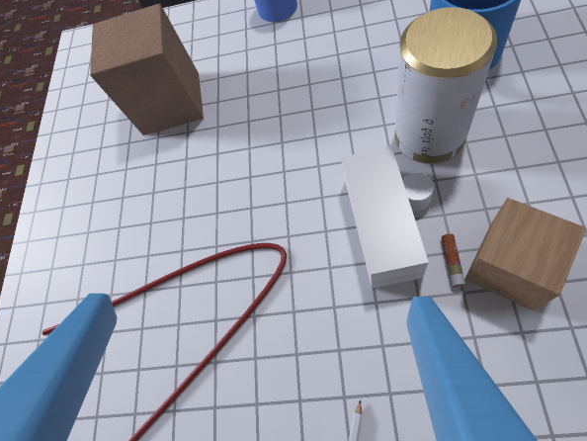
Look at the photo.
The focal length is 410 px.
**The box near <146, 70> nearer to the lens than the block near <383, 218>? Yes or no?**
no

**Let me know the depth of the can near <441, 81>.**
Roughly 29 centimetres from the viewpoint.

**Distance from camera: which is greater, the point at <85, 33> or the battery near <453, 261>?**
I think the point at <85, 33>.

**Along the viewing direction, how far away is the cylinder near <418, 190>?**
About 36 centimetres.

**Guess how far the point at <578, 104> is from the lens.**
It's roughly 38 centimetres from the lens.

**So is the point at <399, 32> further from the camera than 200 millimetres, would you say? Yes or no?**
yes

